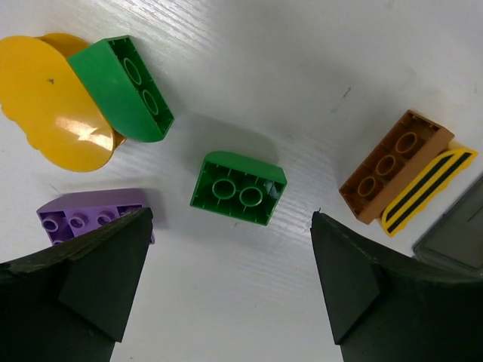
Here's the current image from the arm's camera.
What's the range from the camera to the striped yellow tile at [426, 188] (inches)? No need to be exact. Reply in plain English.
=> The z-distance from the camera to the striped yellow tile at [426, 188] is 6 in.
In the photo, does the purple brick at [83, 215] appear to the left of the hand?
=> Yes.
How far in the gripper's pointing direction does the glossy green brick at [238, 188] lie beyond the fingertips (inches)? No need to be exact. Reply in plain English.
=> The remaining forward travel before the fingers are even with the glossy green brick at [238, 188] is 1 in.
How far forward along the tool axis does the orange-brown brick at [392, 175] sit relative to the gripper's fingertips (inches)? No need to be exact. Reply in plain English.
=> Along where the gripper points, the separation between its tips and the orange-brown brick at [392, 175] is 1 in.
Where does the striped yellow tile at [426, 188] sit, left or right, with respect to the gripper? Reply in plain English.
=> Horizontally, the striped yellow tile at [426, 188] is offset from the gripper to the right.
